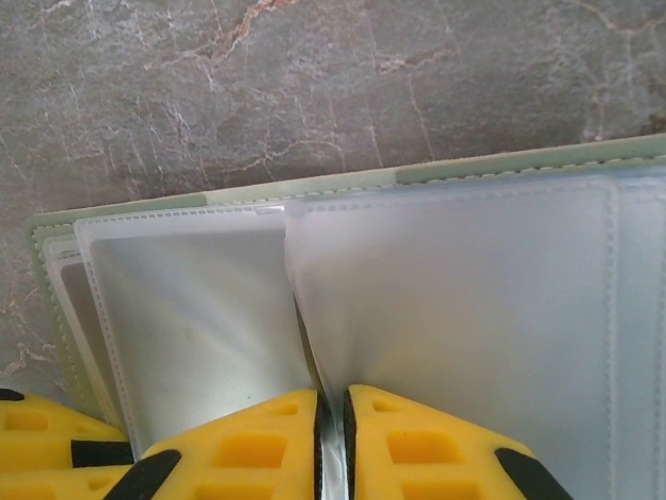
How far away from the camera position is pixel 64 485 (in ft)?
0.291

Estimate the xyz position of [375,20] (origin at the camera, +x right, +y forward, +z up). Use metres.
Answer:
(0.008, 0.073, 0.041)

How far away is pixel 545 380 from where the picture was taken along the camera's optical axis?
3.07 inches

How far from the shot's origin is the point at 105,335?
4.59 inches

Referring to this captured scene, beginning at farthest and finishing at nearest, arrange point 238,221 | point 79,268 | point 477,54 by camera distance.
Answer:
point 79,268
point 238,221
point 477,54

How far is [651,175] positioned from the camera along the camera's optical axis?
6.5 cm

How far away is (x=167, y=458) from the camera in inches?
2.42

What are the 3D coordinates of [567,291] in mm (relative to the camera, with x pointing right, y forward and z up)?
(42, 73, -7)

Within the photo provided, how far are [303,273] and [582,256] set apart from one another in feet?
0.172

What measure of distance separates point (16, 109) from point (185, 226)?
0.198 feet

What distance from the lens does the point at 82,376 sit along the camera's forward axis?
127 millimetres

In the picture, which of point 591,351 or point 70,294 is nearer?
point 591,351

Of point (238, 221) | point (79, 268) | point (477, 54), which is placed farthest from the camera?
point (79, 268)

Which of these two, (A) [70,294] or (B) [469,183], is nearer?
(B) [469,183]

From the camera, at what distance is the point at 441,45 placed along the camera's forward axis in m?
0.071

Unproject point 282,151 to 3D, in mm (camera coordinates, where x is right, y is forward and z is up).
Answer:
(-10, 86, 20)

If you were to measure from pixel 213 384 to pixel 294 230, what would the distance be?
0.158 feet

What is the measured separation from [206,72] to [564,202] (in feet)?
0.246

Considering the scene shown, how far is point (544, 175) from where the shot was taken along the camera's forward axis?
0.071 meters

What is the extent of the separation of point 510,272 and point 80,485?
0.100 m

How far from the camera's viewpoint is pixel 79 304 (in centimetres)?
11.8

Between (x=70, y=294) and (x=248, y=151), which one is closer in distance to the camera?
(x=248, y=151)

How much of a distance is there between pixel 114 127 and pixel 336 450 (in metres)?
0.095
